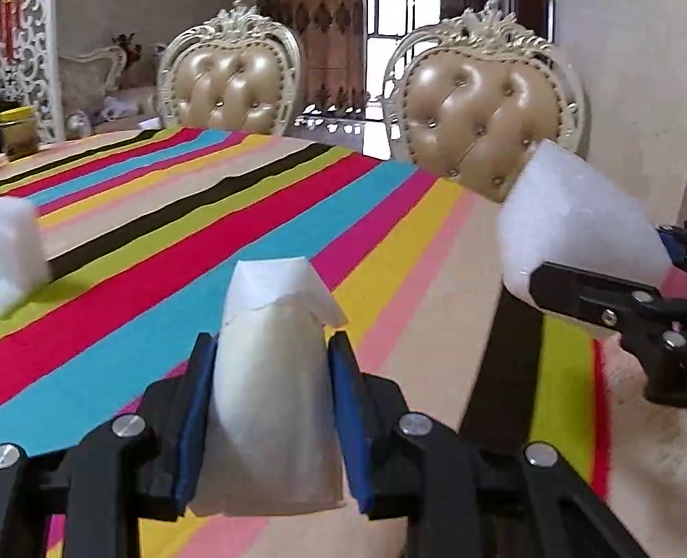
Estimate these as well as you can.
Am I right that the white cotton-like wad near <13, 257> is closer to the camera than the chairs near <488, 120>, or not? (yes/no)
Yes.
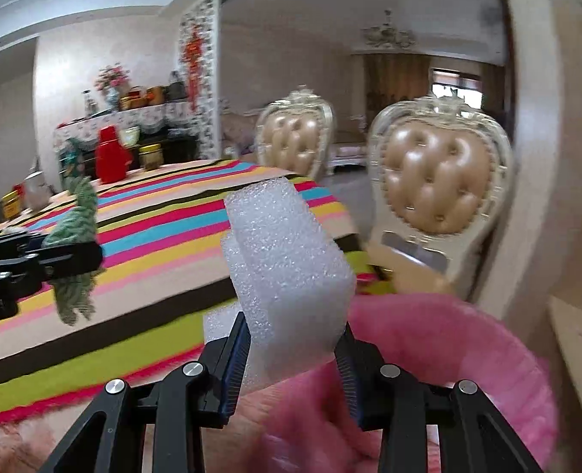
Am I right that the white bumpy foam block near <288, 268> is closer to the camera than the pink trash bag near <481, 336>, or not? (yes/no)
Yes.
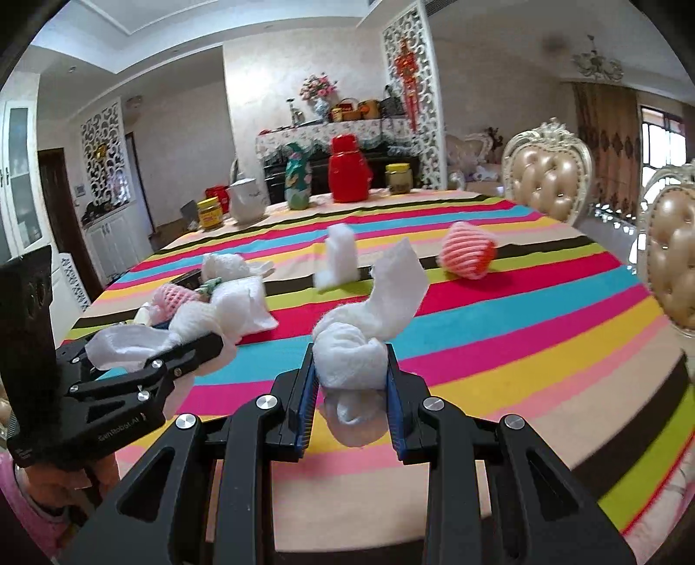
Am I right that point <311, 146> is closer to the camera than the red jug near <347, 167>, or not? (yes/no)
No.
